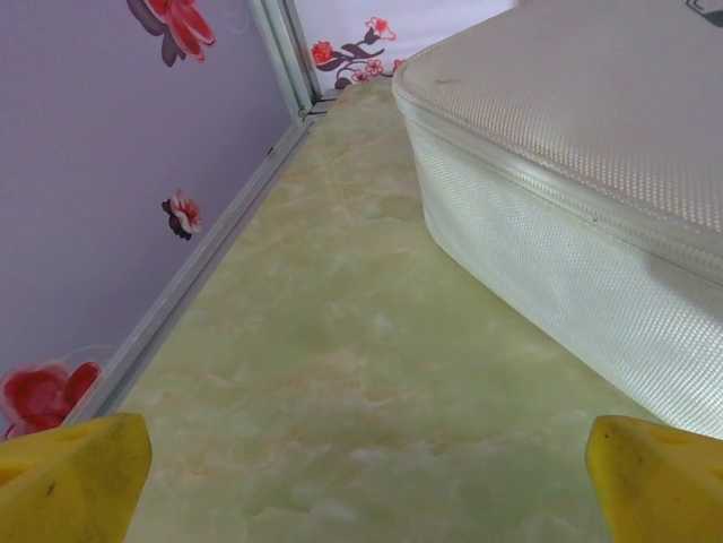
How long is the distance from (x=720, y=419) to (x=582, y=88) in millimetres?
127

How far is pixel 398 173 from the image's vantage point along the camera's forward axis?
0.334m

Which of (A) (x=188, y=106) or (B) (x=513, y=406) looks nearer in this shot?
(B) (x=513, y=406)

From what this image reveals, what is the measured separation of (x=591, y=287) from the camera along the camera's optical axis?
157mm

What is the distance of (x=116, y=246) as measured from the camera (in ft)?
1.100

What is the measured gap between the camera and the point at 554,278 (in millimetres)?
173

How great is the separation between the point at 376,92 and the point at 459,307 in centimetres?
29.8

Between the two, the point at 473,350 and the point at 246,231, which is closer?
the point at 473,350

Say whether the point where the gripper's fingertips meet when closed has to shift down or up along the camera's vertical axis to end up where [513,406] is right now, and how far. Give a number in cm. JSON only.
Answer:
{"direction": "down", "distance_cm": 2.8}

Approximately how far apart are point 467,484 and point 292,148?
0.360m

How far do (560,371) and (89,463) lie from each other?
0.586 feet

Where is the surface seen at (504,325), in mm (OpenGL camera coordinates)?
(70, -26, -217)

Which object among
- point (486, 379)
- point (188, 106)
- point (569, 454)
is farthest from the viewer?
point (188, 106)

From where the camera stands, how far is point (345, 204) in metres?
0.324

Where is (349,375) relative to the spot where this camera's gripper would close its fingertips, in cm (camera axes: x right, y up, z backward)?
(-0.7, -2.2, -12.4)

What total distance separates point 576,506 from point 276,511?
11.5 centimetres

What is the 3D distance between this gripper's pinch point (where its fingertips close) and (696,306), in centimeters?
10.0

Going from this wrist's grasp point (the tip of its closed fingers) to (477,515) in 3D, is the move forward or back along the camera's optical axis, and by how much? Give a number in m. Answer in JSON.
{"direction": "forward", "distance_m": 0.067}

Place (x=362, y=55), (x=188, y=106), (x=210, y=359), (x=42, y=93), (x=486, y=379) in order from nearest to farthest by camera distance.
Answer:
(x=486, y=379) < (x=210, y=359) < (x=42, y=93) < (x=188, y=106) < (x=362, y=55)

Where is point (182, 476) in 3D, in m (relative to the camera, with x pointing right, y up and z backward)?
(-0.083, -0.095, -0.203)

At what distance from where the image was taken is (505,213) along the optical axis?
0.181 m

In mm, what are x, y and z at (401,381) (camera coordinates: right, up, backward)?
(19, -52, -210)

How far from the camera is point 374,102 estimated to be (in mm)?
434

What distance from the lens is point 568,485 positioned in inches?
6.36

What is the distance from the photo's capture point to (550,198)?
0.153 meters

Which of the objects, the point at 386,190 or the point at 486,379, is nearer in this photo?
the point at 486,379

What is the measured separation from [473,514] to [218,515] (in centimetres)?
10.6
